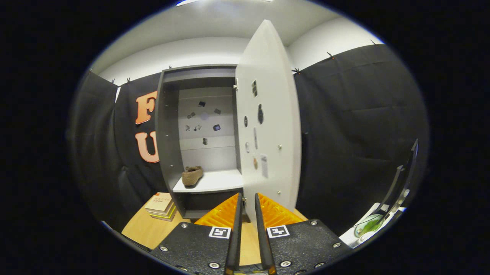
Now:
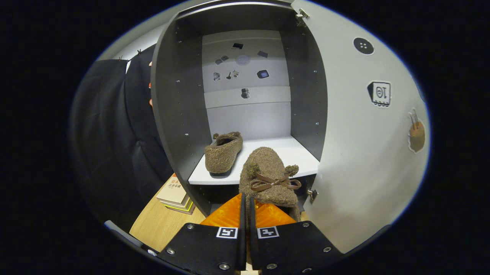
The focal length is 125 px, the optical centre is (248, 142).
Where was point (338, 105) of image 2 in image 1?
[244, 151]
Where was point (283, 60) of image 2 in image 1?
[231, 116]
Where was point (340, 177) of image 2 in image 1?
[249, 186]
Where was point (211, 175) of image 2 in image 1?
[185, 186]
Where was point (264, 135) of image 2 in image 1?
[217, 168]
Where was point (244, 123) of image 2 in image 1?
[204, 161]
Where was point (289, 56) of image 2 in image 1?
[234, 113]
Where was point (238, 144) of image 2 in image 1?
[200, 173]
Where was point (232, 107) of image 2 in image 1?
[197, 150]
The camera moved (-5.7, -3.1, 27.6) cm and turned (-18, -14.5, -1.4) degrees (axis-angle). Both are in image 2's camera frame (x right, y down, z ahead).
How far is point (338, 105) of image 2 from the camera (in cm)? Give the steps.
Match in image 1: (244, 151)
Lens distortion: too large to triangulate
Depth ≈ 17.0 cm
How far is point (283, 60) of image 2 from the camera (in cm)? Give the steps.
Match in image 1: (231, 116)
Lens distortion: too large to triangulate
Depth ≈ 38.6 cm
